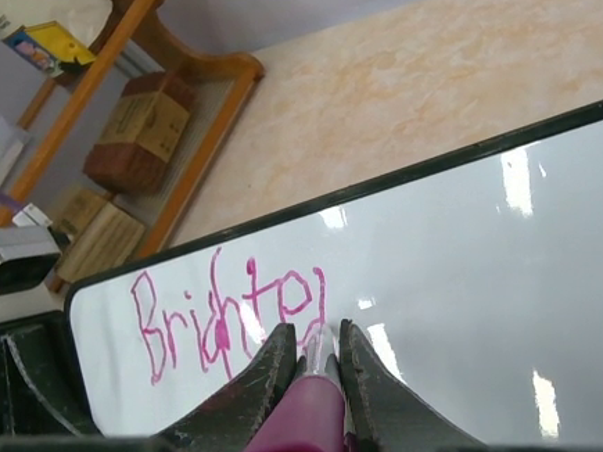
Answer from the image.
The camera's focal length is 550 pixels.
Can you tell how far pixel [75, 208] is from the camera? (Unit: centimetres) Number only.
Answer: 66.7
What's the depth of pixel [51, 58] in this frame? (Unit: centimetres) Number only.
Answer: 61.0
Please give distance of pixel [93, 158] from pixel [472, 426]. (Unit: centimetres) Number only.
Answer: 64.3
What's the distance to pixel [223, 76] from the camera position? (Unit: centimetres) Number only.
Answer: 72.4
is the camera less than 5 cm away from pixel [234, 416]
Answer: no
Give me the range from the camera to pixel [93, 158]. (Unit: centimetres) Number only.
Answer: 71.6
